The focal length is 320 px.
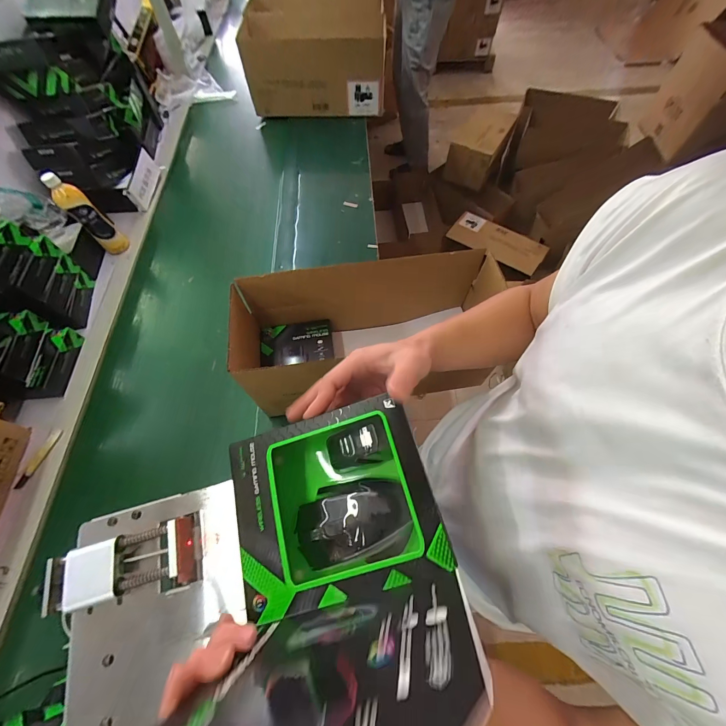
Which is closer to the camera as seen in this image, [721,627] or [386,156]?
[721,627]

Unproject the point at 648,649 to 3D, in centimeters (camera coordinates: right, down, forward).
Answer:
(16.2, 16.3, 18.2)

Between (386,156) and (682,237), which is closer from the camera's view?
(682,237)

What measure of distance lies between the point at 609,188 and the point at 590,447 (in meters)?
1.658

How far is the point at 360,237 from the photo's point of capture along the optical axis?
3.453 ft

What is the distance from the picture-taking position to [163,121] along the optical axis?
4.085 feet

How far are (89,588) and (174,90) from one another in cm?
174.9

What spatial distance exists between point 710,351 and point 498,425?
0.183m

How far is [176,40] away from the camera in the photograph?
1.281 meters

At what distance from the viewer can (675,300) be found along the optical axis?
197mm

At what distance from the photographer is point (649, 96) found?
1693 mm

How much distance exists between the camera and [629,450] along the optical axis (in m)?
0.203

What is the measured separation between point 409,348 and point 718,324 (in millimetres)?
213

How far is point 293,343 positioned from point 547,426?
54.5 cm

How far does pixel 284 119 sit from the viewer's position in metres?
1.201

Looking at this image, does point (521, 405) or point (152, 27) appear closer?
point (521, 405)

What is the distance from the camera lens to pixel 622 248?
236mm

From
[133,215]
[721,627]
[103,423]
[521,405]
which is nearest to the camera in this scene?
[721,627]

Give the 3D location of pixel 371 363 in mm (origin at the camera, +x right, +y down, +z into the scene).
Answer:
(8, 1, 328)

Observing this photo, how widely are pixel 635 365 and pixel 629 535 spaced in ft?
0.346

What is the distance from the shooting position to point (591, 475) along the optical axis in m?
0.226

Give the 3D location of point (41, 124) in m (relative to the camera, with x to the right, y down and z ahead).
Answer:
(-0.882, -0.656, 0.879)

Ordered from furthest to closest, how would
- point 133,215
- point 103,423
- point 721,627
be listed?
1. point 133,215
2. point 103,423
3. point 721,627
